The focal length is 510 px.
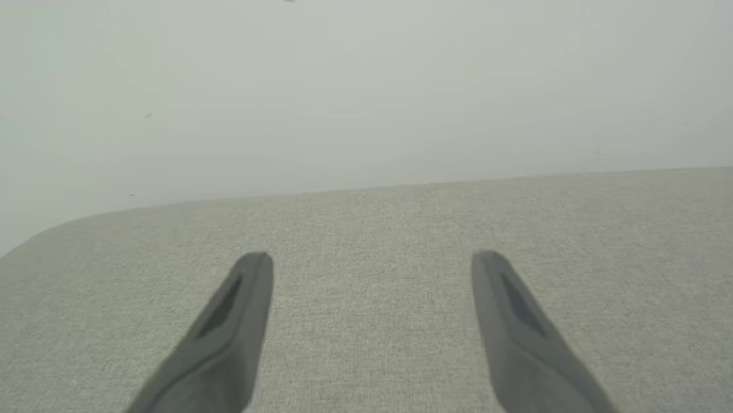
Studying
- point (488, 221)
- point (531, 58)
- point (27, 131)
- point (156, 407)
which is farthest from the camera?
point (27, 131)

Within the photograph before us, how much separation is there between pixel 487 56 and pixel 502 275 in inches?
22.23

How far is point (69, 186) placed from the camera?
2.446 feet

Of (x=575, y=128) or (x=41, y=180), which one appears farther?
(x=41, y=180)

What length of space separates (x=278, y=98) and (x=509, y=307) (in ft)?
1.982

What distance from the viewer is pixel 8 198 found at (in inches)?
30.11

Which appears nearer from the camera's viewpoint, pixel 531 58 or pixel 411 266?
pixel 411 266

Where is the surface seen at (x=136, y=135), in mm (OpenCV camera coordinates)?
(-307, -95, 697)

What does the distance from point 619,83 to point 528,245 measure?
0.373 meters

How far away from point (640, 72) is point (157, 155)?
0.637 meters

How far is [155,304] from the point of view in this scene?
349mm

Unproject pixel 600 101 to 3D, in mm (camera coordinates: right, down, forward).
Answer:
(295, -132, 626)

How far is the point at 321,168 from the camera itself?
0.694m

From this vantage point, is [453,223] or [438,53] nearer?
[453,223]

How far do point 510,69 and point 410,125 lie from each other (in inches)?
5.51

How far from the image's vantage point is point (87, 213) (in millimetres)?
761

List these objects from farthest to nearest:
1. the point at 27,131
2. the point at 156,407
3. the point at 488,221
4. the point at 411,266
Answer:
the point at 27,131 > the point at 488,221 > the point at 411,266 > the point at 156,407

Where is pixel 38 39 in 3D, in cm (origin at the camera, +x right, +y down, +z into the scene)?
(-40.6, -20.7, 64.7)

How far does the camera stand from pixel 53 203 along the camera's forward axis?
763 millimetres

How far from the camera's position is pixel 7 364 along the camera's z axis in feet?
1.036

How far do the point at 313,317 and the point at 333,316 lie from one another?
0.012 meters

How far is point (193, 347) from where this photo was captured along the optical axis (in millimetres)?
81

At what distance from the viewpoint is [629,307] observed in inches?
11.11
